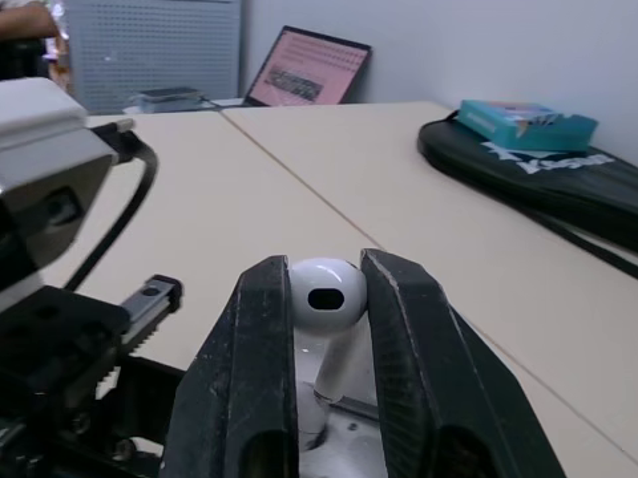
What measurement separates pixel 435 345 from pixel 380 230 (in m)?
0.40

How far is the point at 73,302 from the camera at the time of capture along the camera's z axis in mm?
148

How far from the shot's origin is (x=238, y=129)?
24.58 inches

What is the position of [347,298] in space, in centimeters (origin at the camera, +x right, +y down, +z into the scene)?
(0.5, 1.1, 9.4)

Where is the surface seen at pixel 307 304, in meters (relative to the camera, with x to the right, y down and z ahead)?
(-0.002, 0.012, 0.093)

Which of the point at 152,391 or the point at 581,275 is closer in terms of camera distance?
the point at 152,391

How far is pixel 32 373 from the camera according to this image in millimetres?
119

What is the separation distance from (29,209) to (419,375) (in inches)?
3.62

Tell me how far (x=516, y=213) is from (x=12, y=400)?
52.6 centimetres

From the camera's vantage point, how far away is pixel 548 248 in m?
0.50

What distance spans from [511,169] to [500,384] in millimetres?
541

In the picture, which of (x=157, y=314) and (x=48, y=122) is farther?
(x=157, y=314)

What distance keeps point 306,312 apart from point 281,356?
26 millimetres

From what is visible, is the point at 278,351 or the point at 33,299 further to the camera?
the point at 33,299

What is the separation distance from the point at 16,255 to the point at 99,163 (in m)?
0.03

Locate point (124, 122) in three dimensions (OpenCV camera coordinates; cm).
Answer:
(-6.3, -3.8, 16.1)

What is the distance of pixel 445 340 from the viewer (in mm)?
71

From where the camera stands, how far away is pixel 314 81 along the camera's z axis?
1.10 meters

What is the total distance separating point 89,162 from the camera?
0.12 meters

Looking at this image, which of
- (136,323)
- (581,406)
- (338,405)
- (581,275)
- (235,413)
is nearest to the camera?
(235,413)

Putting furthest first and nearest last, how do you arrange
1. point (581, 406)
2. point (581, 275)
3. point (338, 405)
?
point (581, 275) → point (581, 406) → point (338, 405)

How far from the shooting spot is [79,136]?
0.401 feet

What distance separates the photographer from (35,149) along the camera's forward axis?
0.11m
